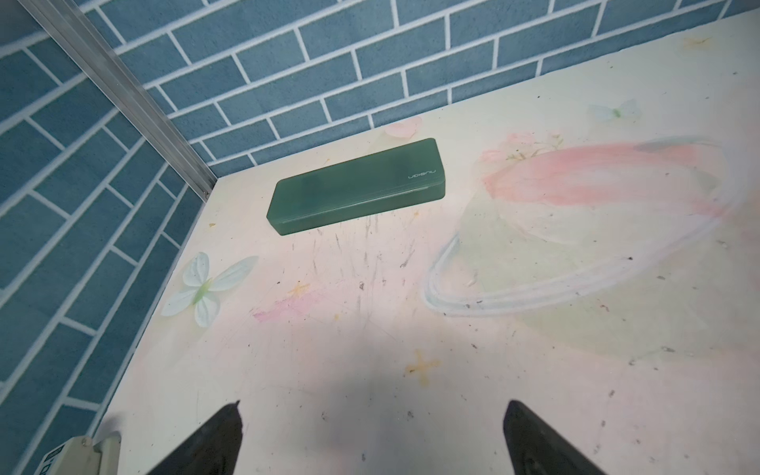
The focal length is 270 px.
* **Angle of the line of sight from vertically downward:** 44°
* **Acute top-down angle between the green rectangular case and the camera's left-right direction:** 2°
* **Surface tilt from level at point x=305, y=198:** 6°
